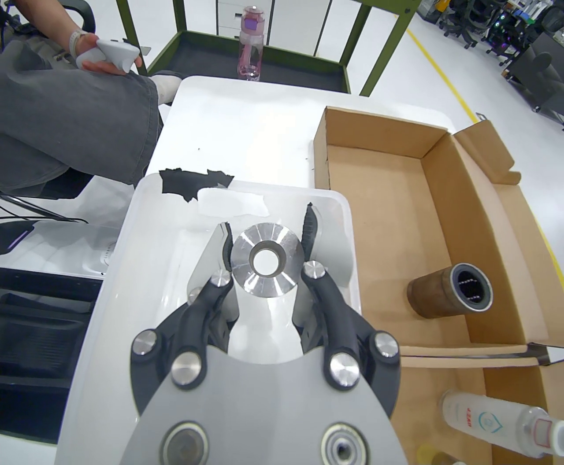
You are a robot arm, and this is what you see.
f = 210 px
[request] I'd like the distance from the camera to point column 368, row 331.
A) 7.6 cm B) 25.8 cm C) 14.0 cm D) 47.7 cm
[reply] A
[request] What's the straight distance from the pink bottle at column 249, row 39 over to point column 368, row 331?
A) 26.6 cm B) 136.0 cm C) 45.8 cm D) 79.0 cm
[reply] D
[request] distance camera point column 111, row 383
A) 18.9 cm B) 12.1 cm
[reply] A
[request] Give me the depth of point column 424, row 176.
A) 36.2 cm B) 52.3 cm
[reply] A
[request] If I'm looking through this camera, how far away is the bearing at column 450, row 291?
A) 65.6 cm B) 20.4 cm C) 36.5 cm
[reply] B
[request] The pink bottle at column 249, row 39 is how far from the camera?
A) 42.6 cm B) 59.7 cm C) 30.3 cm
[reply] B
